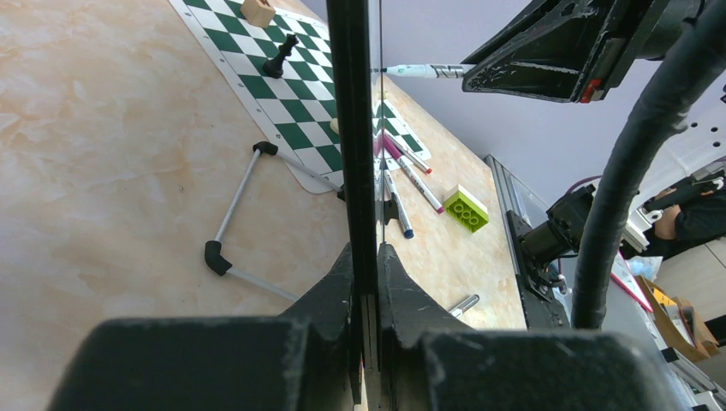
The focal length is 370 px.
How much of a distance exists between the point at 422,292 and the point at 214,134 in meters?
0.302

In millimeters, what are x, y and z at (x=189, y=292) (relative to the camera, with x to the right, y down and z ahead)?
(-116, 56, 238)

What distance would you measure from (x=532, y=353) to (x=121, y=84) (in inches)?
14.44

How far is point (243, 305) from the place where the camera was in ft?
0.846

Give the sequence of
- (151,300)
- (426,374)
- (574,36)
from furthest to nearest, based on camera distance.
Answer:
(574,36)
(151,300)
(426,374)

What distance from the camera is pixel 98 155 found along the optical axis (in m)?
0.253

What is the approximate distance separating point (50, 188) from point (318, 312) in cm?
23.1

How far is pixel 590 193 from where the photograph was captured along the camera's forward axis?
558 millimetres

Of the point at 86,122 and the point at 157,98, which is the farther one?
the point at 157,98

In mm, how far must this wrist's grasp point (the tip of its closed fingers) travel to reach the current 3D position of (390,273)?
41

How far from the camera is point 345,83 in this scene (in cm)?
6.4

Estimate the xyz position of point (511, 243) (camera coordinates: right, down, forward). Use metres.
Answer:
(0.248, 0.066, 0.642)

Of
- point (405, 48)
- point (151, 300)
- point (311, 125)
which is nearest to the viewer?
point (151, 300)

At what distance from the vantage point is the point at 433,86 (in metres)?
0.802

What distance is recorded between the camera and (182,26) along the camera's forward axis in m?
0.406

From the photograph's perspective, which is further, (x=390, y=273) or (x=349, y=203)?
(x=390, y=273)

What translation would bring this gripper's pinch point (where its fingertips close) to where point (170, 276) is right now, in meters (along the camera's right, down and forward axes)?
(-0.128, 0.026, 0.087)

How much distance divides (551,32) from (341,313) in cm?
25.6

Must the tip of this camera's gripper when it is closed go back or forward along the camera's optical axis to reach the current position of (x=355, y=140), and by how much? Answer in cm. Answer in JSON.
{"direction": "back", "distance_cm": 7.9}

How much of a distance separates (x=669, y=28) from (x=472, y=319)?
0.319 metres

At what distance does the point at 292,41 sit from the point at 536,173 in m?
0.688

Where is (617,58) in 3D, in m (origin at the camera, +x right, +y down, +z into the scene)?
(0.167, -0.099, 0.245)

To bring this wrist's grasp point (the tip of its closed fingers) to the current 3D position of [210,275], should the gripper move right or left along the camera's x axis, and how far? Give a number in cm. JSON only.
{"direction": "left", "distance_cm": 11.0}

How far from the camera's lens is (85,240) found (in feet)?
0.709

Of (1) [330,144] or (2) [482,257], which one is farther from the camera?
(2) [482,257]

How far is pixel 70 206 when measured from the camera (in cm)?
22.2

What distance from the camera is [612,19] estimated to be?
0.232 metres
